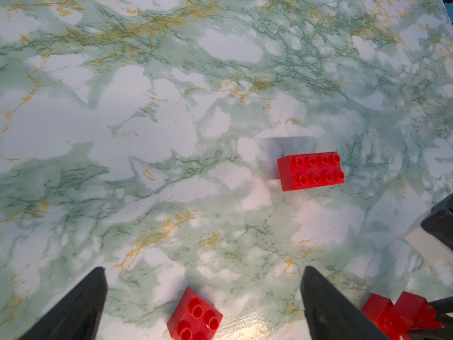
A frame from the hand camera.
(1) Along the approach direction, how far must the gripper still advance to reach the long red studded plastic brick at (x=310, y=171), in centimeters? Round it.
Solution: Estimated 13 cm.
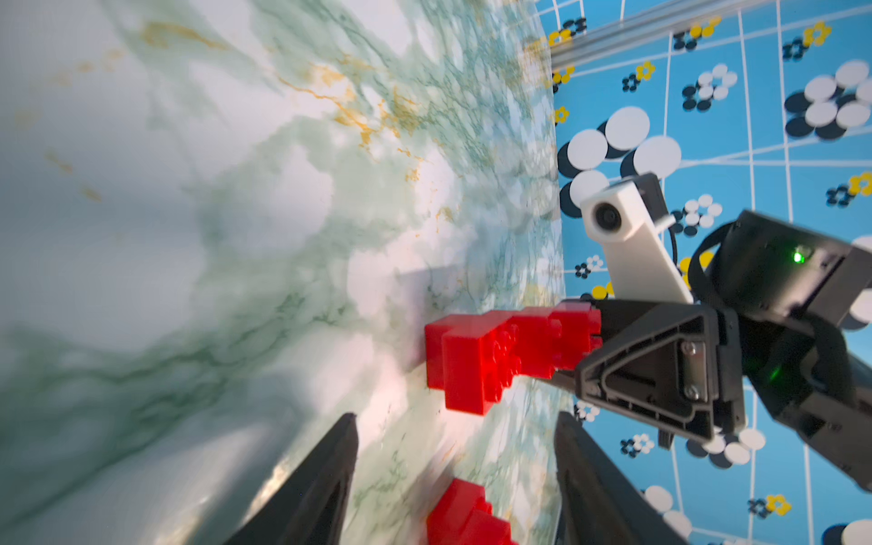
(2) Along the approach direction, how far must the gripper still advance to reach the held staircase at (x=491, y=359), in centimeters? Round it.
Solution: Estimated 4 cm.
